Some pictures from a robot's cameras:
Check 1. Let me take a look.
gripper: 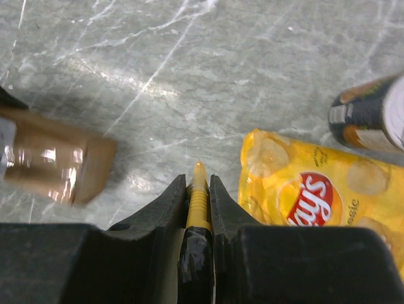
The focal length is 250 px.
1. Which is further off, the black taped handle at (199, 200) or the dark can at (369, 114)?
dark can
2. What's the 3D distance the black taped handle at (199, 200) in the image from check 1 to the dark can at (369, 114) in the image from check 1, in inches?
7.2
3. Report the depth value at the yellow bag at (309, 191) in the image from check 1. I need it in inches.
10.6
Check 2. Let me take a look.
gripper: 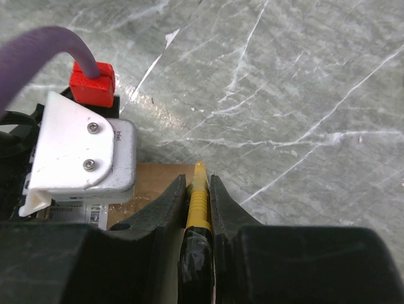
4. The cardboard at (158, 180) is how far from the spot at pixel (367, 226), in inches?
10.1
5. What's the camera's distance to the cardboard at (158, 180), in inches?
8.7
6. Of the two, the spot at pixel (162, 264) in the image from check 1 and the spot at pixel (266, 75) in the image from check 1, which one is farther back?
spot at pixel (266, 75) in the image from check 1
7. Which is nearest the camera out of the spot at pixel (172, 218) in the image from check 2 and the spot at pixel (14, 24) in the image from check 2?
spot at pixel (172, 218) in the image from check 2
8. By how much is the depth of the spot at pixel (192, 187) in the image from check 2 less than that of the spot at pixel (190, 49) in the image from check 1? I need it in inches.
6.7
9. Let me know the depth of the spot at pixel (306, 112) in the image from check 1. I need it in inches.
12.0
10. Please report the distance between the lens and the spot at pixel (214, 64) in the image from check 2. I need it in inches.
11.8
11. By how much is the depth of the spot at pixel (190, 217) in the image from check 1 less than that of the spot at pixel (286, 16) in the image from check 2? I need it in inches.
7.9
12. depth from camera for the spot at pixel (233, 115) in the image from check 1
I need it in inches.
12.2
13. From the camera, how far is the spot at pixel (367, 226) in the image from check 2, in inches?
11.7
